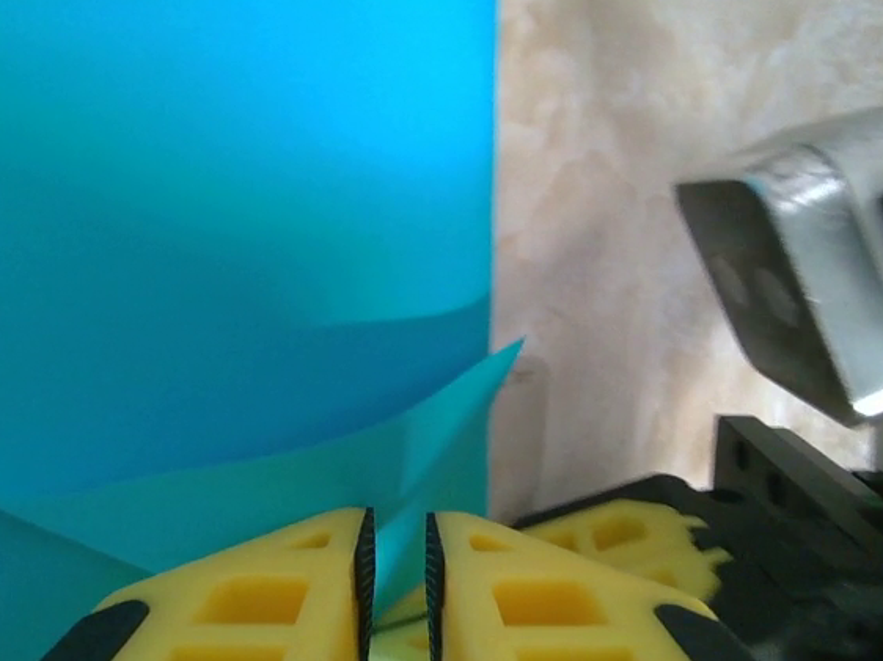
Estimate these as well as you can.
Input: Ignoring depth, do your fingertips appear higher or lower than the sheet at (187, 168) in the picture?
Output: Lower.
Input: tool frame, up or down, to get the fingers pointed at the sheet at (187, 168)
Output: Up.
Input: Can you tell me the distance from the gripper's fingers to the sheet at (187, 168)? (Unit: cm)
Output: 6cm.
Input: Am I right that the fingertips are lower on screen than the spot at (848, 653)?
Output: No.
